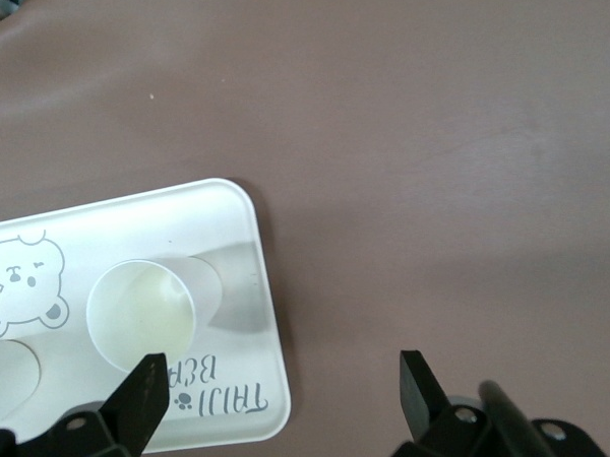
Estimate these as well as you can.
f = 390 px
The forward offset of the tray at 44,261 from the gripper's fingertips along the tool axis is 193mm.
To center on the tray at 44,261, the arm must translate left.
